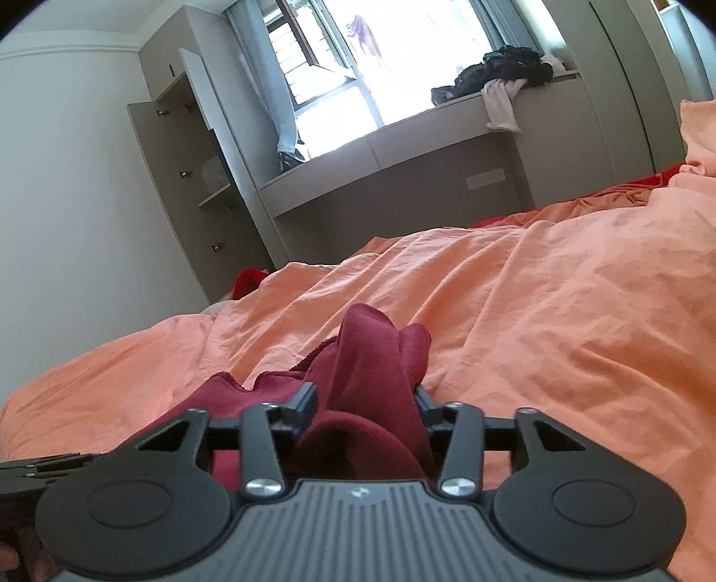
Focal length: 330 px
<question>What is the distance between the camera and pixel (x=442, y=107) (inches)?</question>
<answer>49.6 inches</answer>
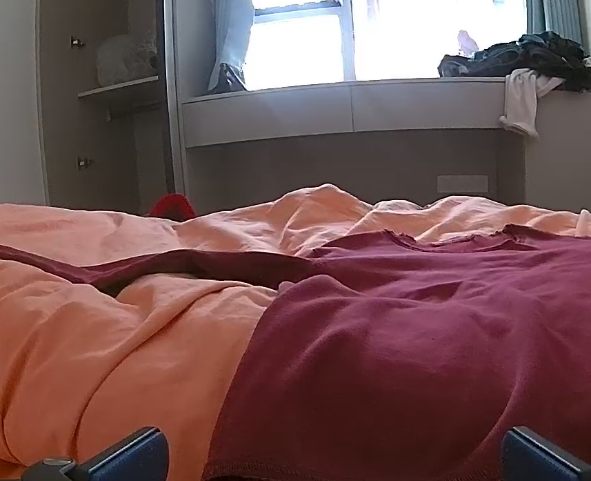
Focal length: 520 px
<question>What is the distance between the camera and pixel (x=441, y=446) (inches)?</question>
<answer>8.6 inches</answer>
